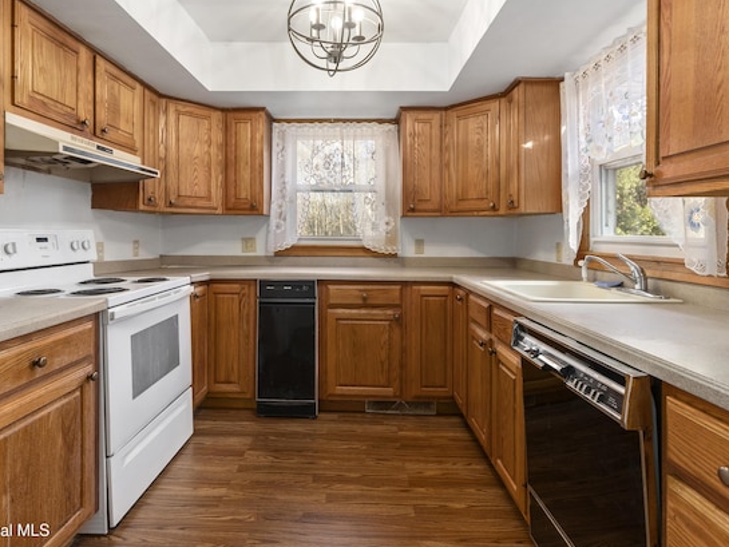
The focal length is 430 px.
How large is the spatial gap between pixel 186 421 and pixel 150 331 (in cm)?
68

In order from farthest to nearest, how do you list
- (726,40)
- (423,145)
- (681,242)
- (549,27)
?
(423,145) > (549,27) > (681,242) > (726,40)

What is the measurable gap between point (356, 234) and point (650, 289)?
196 cm

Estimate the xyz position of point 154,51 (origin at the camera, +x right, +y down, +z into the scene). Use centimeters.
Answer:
(-108, -114, 212)

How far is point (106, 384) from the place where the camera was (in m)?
1.57

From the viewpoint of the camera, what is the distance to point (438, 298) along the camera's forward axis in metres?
2.70

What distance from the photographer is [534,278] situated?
256 centimetres

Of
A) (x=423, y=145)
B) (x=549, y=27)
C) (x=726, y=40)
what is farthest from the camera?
(x=423, y=145)

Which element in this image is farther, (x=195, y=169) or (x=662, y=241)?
(x=195, y=169)

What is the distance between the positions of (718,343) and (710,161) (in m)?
0.45

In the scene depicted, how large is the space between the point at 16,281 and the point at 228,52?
1794 millimetres

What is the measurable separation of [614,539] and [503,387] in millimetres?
816

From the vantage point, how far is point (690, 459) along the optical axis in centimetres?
84

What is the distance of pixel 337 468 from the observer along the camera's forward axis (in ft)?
6.88

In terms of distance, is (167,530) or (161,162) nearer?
(167,530)

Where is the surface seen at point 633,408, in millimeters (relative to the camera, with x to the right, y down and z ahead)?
(566, 286, 940)

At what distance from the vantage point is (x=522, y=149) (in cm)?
259

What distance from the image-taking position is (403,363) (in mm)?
2727

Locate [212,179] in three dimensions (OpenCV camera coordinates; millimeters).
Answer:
(-1062, -650, 2905)

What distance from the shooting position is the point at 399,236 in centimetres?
329

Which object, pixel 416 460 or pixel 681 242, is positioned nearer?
pixel 681 242

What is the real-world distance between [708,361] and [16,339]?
167 cm

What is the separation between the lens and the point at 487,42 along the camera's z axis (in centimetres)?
208
